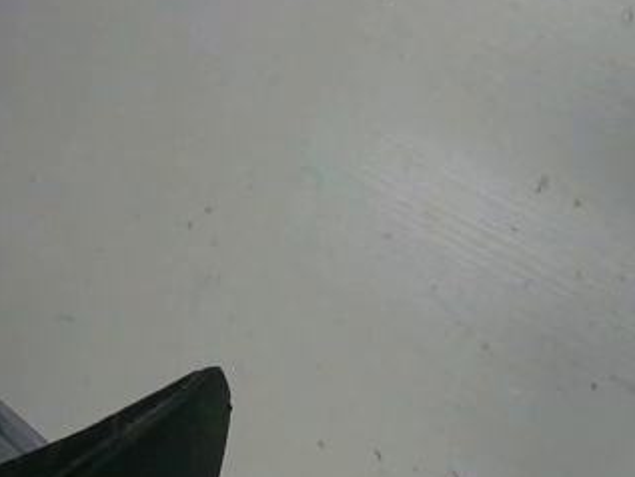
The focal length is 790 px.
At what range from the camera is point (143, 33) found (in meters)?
0.404

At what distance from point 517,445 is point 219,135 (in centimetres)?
19.5

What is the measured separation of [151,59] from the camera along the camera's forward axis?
0.403 metres

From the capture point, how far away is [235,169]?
0.377m

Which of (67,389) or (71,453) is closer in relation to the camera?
(71,453)

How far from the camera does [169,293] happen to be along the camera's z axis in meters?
0.414

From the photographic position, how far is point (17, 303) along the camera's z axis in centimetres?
49.7

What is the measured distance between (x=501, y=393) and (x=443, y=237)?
0.066m

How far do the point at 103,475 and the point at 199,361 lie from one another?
30.8 centimetres

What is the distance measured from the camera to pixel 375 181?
0.328 m

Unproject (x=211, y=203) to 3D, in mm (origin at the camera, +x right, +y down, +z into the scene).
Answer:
(-48, -16, 388)

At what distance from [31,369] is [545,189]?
0.344 metres

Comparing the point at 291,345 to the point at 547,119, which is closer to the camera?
the point at 547,119

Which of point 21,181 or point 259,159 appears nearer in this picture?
point 259,159

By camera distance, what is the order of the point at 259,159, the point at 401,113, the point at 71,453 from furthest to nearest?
the point at 259,159 → the point at 401,113 → the point at 71,453

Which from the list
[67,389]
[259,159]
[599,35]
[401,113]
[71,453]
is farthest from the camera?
[67,389]

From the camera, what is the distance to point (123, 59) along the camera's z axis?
1.363 ft

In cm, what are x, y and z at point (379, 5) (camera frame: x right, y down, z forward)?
(2.5, -9.2, 31.9)

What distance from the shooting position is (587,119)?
0.884ft

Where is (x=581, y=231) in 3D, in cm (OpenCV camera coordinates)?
(9.5, -0.3, 27.5)

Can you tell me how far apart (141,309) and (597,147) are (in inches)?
10.11

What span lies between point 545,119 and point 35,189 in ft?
1.000

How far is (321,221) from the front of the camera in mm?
348
